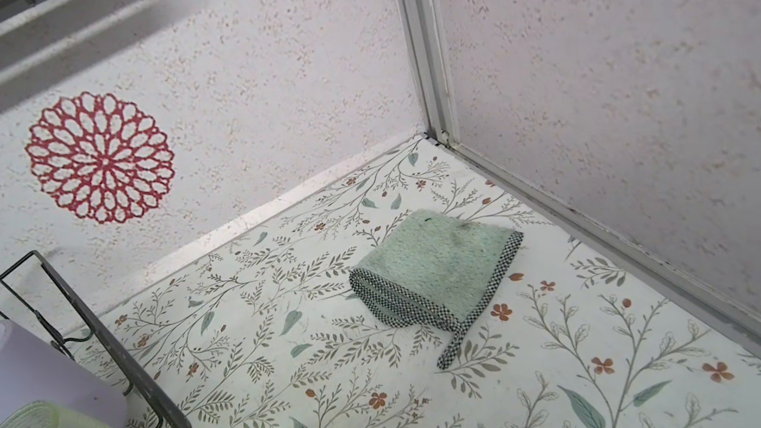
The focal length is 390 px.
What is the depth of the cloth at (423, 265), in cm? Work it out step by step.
True size ≈ 12.5 cm
Opposite edges: (383, 241), (487, 305)
Size in the image = √((487 - 383)² + (305 - 241)²) = 122 px
Depth = focal length · true size / size in the image = 390 · 12.5 / 122 = 40.0 cm
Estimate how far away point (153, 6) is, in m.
0.463
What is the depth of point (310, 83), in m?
0.563
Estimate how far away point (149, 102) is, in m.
0.510
